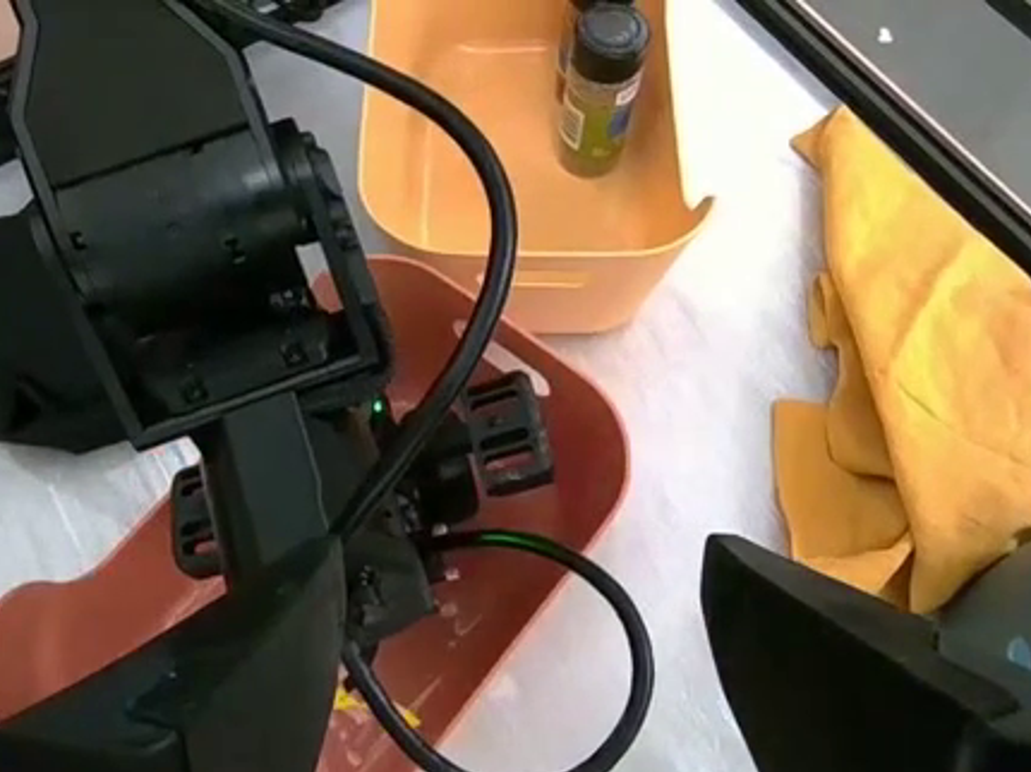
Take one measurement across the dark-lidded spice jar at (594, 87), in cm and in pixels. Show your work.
Physical size ≈ 4.2 cm
Edge pixels: (566, 81), (633, 97)
Size in pixels = √((633 − 566)² + (97 − 81)²) = 69 px
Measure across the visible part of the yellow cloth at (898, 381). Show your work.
Physical size ≈ 19.7 cm
Edge pixels: (778, 480), (1025, 278)
Size in pixels = √((1025 − 778)² + (480 − 278)²) = 319 px
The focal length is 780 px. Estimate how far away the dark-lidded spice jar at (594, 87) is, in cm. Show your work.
Distance from the camera = focal length × physical size ÷ size in pixels = 780 × 4.2 ÷ 69 = 47.5 cm
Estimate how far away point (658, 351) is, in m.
0.498
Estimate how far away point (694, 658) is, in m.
0.431
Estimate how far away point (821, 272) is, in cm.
51.3
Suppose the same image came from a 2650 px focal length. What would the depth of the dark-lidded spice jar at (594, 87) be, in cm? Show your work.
Distance from the camera = focal length × physical size ÷ size in pixels = 2650 × 4.2 ÷ 69 = 161.3 cm
